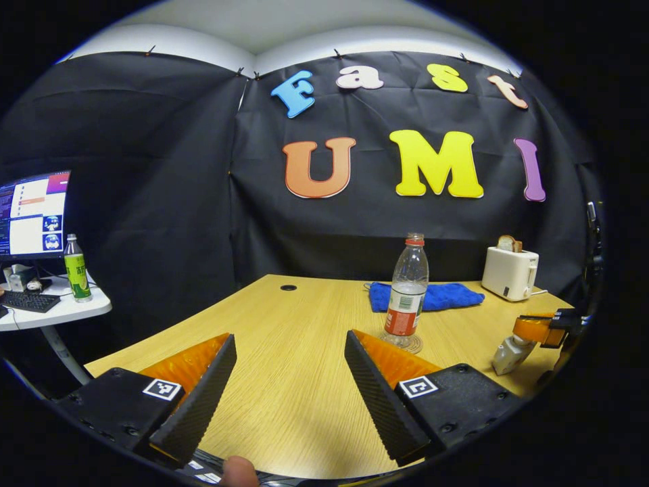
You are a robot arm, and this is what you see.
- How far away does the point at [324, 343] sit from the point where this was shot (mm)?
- It's roughly 329 mm from the lens.
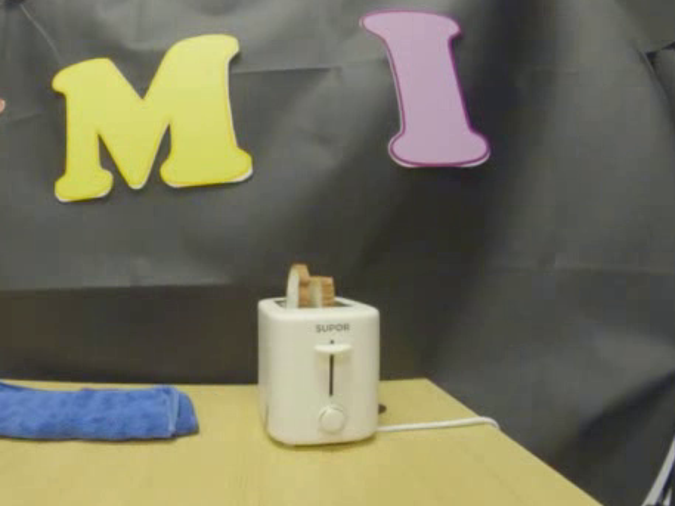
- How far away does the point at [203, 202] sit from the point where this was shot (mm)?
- It's roughly 714 mm from the lens.
